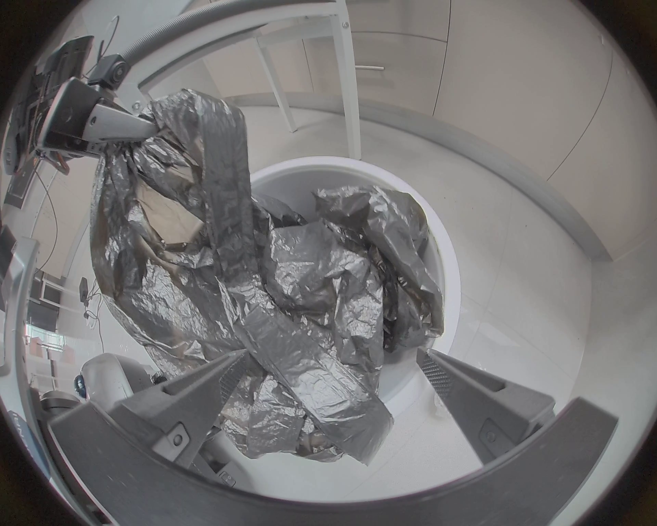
So how far is the surface at (x=441, y=132) from the surface at (x=321, y=117) (mm)? -> 475 millimetres
Could you work out the distance between the surface at (x=401, y=149) and the surface at (x=312, y=141) (mm)? -> 308 millimetres
Do you think the surface at (x=312, y=141) or the surface at (x=441, y=132) is closer to the camera? -> the surface at (x=441, y=132)
From where this photo was taken, how far away is the surface at (x=321, y=117) (mm)? -> 616 millimetres
